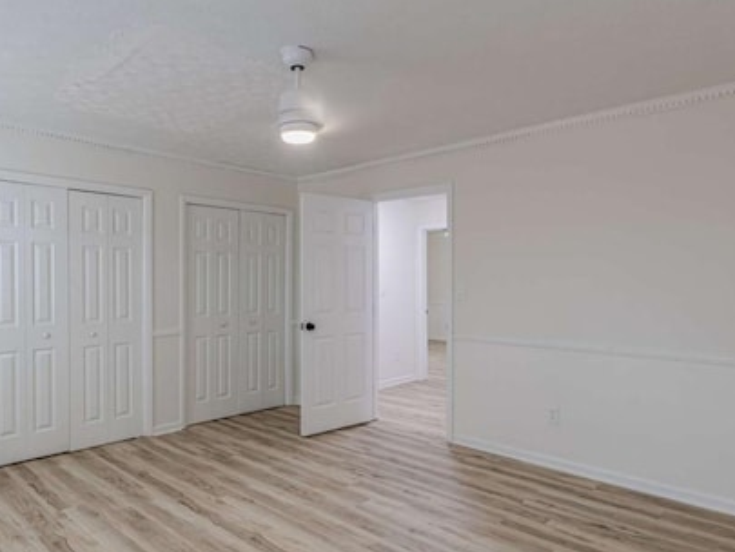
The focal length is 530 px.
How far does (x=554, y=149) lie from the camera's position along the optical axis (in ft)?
13.0

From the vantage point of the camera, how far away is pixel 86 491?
3.19 metres

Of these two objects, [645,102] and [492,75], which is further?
[645,102]

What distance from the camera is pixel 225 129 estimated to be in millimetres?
3845

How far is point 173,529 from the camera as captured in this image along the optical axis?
275cm

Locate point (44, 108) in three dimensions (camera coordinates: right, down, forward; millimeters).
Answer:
(-2123, -1102, 3266)

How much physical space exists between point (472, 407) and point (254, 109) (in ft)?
9.27

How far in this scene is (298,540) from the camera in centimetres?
271

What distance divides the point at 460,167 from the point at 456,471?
2359mm

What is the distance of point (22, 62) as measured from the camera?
2.57 meters

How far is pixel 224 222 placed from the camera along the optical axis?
5.01 metres

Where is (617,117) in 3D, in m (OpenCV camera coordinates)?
(1.62, -1.04, 3.68)

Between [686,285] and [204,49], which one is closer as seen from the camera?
[204,49]

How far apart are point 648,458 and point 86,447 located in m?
4.04

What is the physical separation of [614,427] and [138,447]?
138 inches

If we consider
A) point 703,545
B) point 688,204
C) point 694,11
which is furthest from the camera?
point 688,204

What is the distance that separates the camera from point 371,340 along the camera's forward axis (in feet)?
16.7

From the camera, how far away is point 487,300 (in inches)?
169

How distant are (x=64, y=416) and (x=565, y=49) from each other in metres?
4.13

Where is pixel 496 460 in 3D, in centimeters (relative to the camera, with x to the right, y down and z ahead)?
(95, 139, 407)

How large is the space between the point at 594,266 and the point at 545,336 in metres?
0.61

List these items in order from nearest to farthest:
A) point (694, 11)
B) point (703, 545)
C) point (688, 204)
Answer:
point (694, 11) → point (703, 545) → point (688, 204)

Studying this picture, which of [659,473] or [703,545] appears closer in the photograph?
[703,545]
